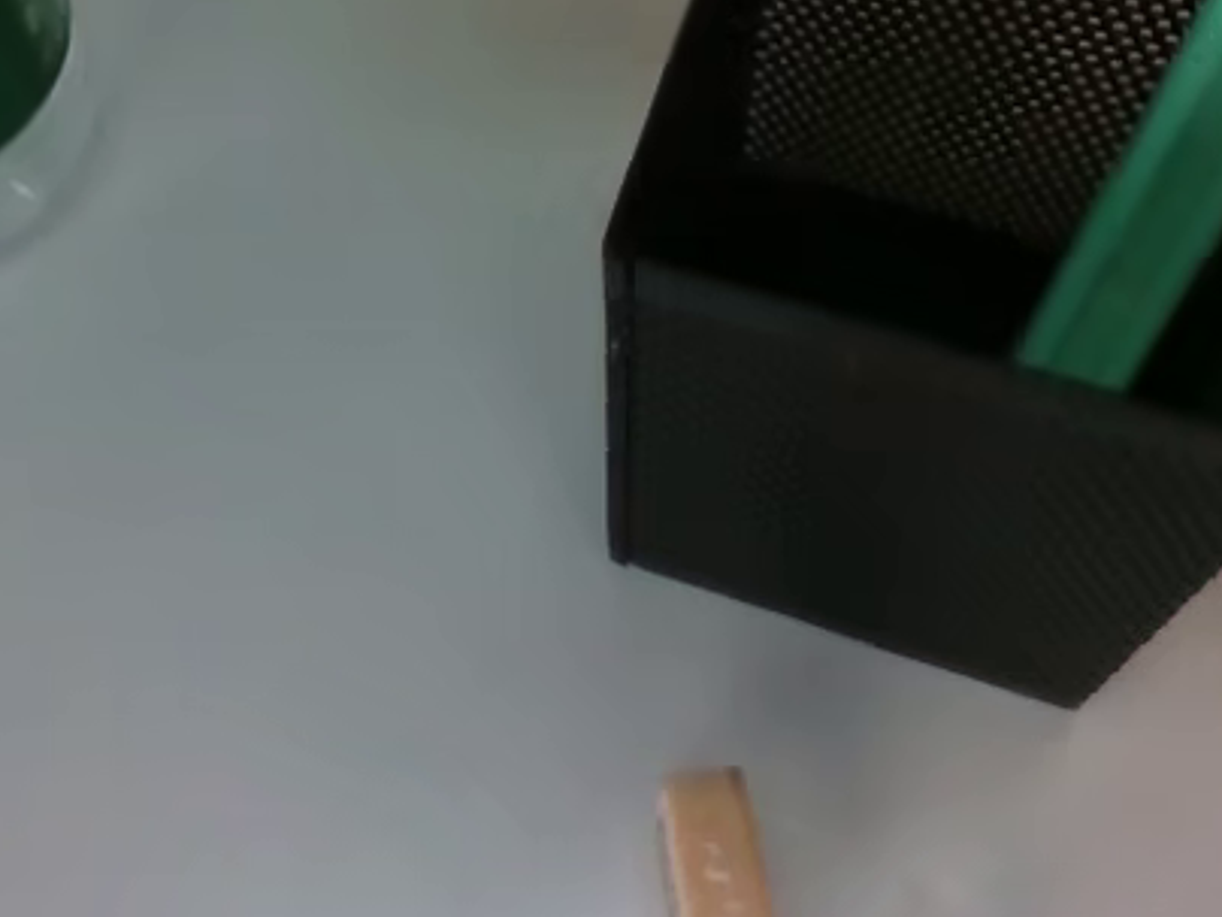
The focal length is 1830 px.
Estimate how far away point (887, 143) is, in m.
0.28
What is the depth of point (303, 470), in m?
0.29
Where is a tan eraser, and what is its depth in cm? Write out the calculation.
Pixel: (712, 842)
Endpoints: (666, 861), (760, 849)
Apparent span = √((760 - 666)² + (861 - 849)²) = 95 px
Real span ≈ 1.3 cm
Distance = focal length × real span / apparent span = 1830 × 1.3 / 95 = 25.0 cm
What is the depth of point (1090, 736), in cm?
26.3
